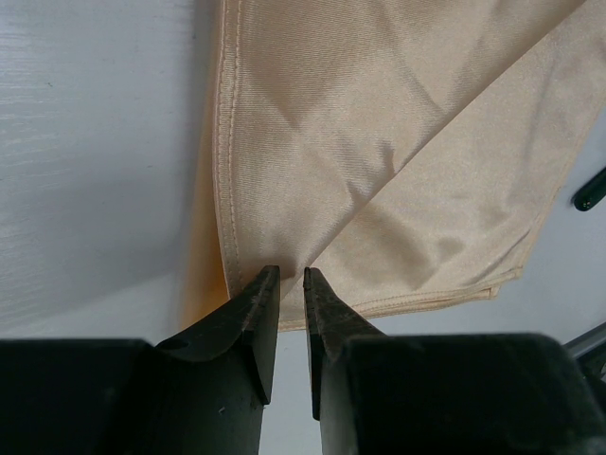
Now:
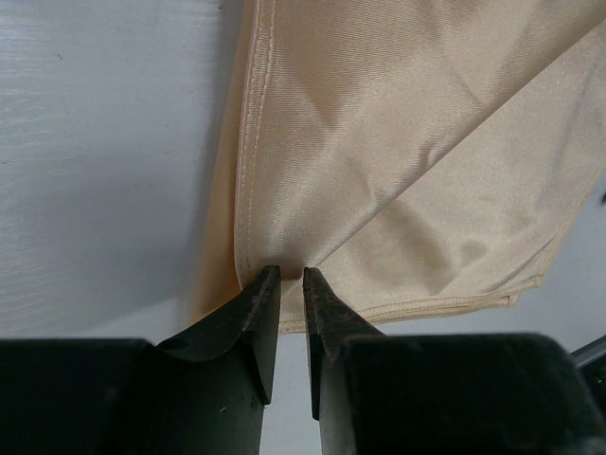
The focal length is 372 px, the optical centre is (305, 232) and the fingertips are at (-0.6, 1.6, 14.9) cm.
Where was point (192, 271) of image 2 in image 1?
[179, 271]
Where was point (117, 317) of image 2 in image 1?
[109, 316]
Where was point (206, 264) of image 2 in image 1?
[192, 264]
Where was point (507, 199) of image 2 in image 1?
[480, 196]
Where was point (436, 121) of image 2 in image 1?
[400, 127]
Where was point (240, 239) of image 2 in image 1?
[225, 241]
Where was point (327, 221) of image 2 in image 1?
[311, 223]
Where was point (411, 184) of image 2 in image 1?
[382, 186]
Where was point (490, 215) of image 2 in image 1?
[464, 212]
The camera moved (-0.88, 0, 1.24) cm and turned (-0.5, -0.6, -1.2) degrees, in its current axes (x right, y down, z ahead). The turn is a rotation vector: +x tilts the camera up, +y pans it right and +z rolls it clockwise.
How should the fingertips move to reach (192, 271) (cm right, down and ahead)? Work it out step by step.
Match in image 1: (179, 271)
Lens distortion: small
With the camera's turn undone = (179, 271) rotated by (0.5, 0.6, 1.2) degrees = (183, 265)
Disparity in x = 183 - 192 = -9 px, too small to triangulate
Depth ≈ 14.6 cm
Right of the camera = (x - centre x) * depth / focal length = (192 - 305) * 14.6 / 372 = -4.4 cm
Down from the camera = (y - centre y) * depth / focal length = (271 - 232) * 14.6 / 372 = 1.5 cm
From the fingertips = (right, down, depth) - fingertips = (-4.4, 1.5, 14.6) - (-0.6, 1.6, 14.9) = (-3.8, -0.1, -0.3) cm
Would the fingertips close on that exact spot? maybe
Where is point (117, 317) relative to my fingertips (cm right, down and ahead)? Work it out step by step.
Match in image 1: (109, 316)
Lens distortion: small
With the camera's turn undone = (109, 316) rotated by (0.5, 0.6, 1.2) degrees = (113, 308)
Disparity in y = 308 - 317 = -9 px, too small to triangulate
Depth ≈ 14.0 cm
Right of the camera = (x - centre x) * depth / focal length = (117 - 305) * 14.0 / 372 = -7.1 cm
Down from the camera = (y - centre y) * depth / focal length = (317 - 232) * 14.0 / 372 = 3.2 cm
From the fingertips = (right, down, depth) - fingertips = (-7.1, 3.2, 14.0) - (-0.6, 1.6, 14.9) = (-6.5, 1.6, -0.9) cm
Would the fingertips close on that exact spot? no
